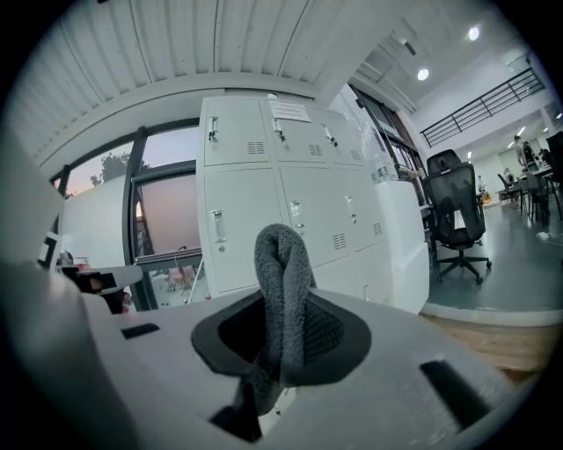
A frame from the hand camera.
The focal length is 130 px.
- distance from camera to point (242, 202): 45.2 centimeters
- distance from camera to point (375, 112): 252.8 centimeters
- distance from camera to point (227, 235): 42.0 centimeters
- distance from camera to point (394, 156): 223.1 centimeters
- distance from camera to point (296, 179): 53.5 centimeters
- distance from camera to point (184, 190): 107.9 centimeters
